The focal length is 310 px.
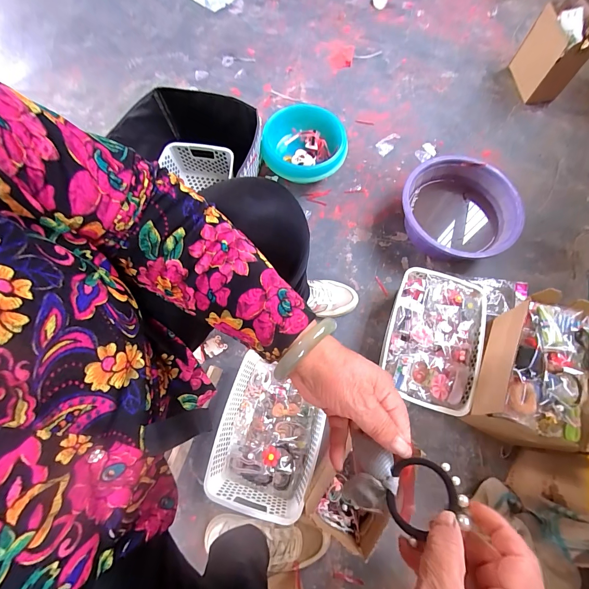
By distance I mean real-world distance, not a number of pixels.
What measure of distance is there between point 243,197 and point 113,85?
1.192m

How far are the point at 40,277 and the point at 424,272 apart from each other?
2.296 feet

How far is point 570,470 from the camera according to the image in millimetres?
525

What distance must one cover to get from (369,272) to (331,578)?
2.204ft

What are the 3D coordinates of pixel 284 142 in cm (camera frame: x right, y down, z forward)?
(-2.9, -46.3, 94.6)

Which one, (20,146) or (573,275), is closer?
(20,146)

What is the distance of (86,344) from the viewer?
0.216 meters

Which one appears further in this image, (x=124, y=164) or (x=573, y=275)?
(x=573, y=275)

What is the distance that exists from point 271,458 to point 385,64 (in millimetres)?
1302

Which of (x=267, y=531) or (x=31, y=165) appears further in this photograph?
(x=267, y=531)

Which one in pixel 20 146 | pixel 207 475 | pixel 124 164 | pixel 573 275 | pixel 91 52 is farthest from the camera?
pixel 91 52

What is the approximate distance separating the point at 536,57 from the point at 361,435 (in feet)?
4.289

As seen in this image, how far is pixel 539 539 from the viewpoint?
559mm

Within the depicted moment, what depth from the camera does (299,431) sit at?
0.679 m

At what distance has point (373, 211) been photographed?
2.958ft

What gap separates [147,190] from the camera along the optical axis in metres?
0.275

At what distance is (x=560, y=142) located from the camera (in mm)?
959

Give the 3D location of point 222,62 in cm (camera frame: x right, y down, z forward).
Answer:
(-27.9, -89.7, 119.9)

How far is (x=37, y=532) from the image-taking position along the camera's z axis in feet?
0.590

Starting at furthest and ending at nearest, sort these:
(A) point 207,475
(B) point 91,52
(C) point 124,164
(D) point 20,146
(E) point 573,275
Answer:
(B) point 91,52 > (E) point 573,275 > (A) point 207,475 > (C) point 124,164 > (D) point 20,146

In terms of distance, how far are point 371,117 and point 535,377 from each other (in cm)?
87.3

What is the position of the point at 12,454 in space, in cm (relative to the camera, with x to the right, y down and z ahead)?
(-15.4, 8.7, 16.9)

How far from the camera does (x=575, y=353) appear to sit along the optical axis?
0.548 metres
